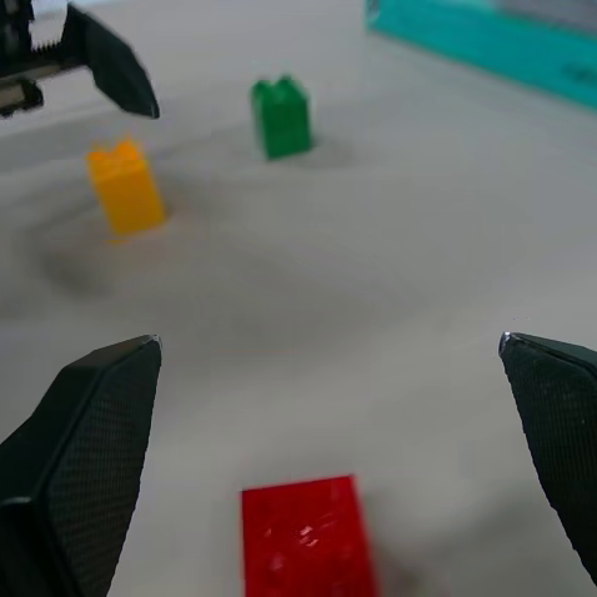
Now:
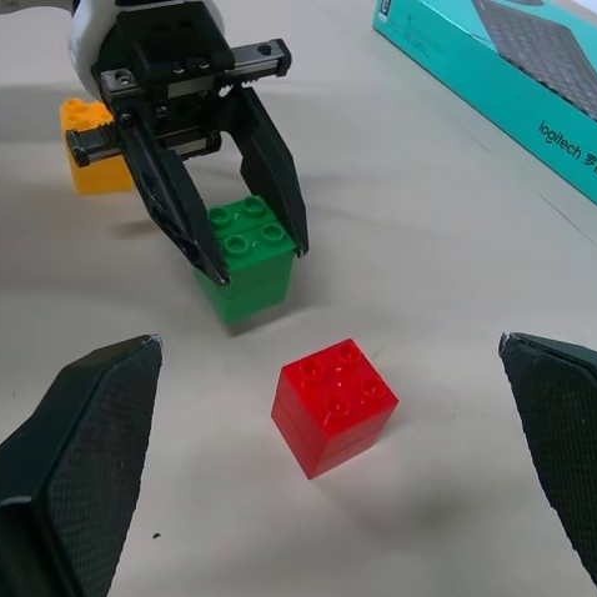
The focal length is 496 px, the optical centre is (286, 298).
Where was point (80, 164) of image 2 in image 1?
moved
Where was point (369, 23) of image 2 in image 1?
[362, 21]
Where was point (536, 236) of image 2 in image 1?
[591, 175]
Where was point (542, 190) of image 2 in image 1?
[585, 130]
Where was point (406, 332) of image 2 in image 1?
[474, 295]
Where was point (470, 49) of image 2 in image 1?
[472, 14]
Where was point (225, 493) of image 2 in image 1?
hidden
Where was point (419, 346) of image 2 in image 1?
[492, 306]
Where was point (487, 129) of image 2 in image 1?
[510, 87]
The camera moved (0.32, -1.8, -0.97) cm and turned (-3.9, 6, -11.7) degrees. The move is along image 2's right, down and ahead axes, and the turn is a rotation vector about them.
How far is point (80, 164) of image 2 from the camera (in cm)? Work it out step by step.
Match in image 1: it moved, so can't triangulate
Estimated depth ≈ 18.8 cm
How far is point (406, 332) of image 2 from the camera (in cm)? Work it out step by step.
Match in image 1: (474, 295)
Lens distortion: small
With the camera's turn undone = (474, 295) rotated by (3.9, -6, 11.7) degrees = (417, 294)
Disparity in y = 294 − 332 = -38 px
Pixels from centre = 294 − 298 = -4 px
Depth = (focal length × move down − pixels from centre × move ahead) ÷ disparity = (496 × (-1.8) − (-4) × (-0.97)) ÷ (-38) = (-892.8 − 3.88) ÷ (-38) = -896.68 ÷ (-38) = 23.6 cm
